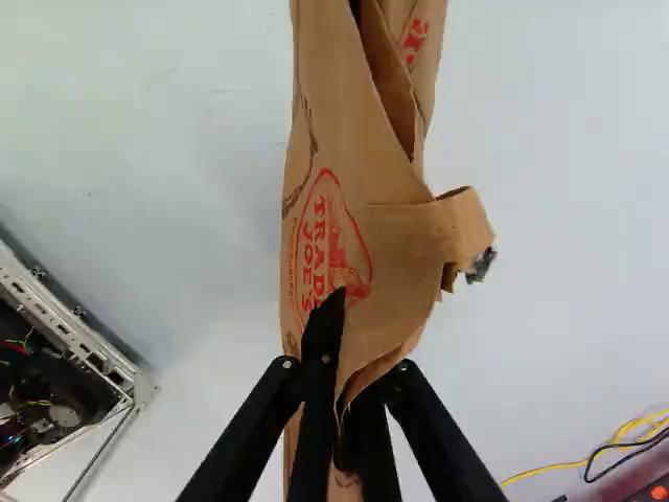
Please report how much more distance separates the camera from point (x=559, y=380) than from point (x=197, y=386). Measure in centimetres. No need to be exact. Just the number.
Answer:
11
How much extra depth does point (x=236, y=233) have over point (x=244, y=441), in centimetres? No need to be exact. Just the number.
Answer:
41
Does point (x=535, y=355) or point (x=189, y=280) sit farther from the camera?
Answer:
point (x=535, y=355)
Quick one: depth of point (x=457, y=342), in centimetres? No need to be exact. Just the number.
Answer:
64
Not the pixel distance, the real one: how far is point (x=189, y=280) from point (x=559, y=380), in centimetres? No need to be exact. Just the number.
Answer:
103
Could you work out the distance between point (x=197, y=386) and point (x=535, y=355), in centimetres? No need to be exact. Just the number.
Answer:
89
